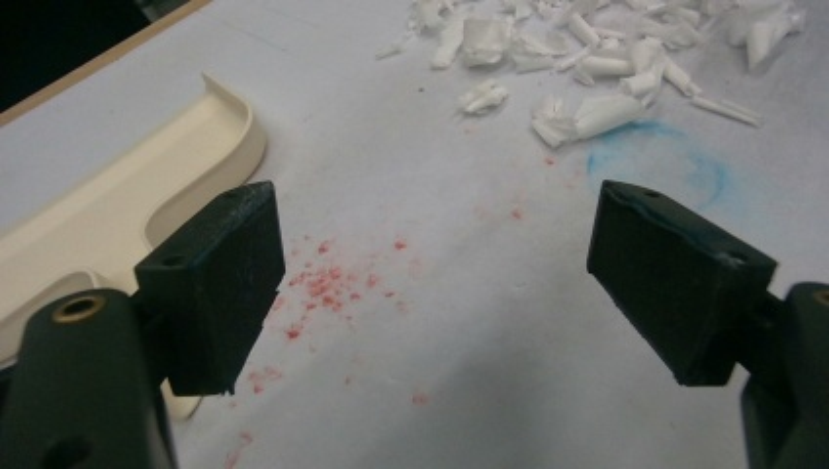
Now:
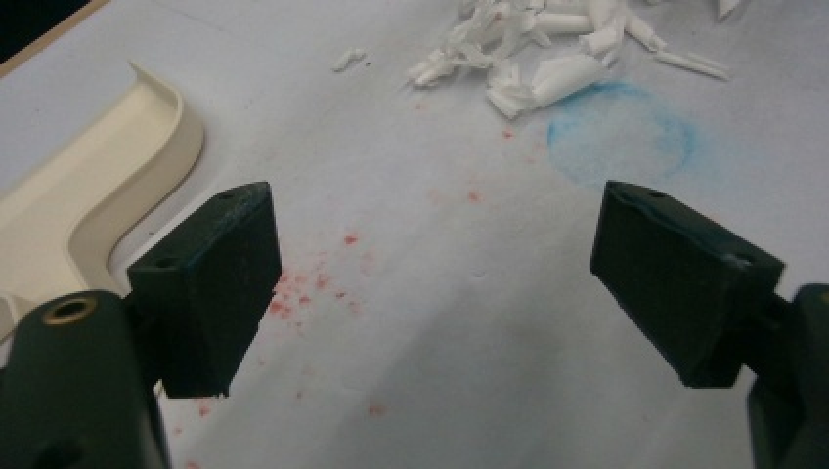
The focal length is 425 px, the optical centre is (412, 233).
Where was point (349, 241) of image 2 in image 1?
[398, 246]
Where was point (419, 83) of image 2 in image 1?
[469, 110]
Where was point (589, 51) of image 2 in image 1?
[629, 92]
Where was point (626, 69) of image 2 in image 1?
[663, 110]
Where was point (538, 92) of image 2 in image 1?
[580, 126]
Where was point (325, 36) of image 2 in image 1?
[381, 62]
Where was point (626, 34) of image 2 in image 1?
[664, 79]
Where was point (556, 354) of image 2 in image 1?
[590, 360]
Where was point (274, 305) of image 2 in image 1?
[325, 300]
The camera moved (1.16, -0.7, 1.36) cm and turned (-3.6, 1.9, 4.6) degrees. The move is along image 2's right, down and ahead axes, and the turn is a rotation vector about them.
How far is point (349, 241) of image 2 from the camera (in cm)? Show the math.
Match in image 1: (398, 246)
Lens distortion: small
Without the rotation = (398, 246) rotated by (3.6, -1.9, -4.6) degrees = (384, 221)
Disparity in x = 384 − 349 = 35 px
Pixels from centre = 384 − 412 = -28 px
Depth = (focal length × move right − pixels from centre × move ahead) / disparity = (425 × 1.16 − (-28) × 1.36) / 35 = (493 − (-38.08)) / 35 = 531.08 / 35 = 15.2 cm
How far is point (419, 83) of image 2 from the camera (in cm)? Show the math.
Match in image 1: (469, 110)
Lens distortion: small
Without the rotation = (469, 110) rotated by (3.6, -1.9, -4.6) degrees = (444, 77)
Disparity in x = 444 − 419 = 25 px
Pixels from centre = 444 − 412 = 32 px
Depth = (focal length × move right − pixels from centre × move ahead) / disparity = (425 × 1.16 − 32 × 1.36) / 25 = (493 − 43.52) / 25 = 449.48 / 25 = 18.0 cm
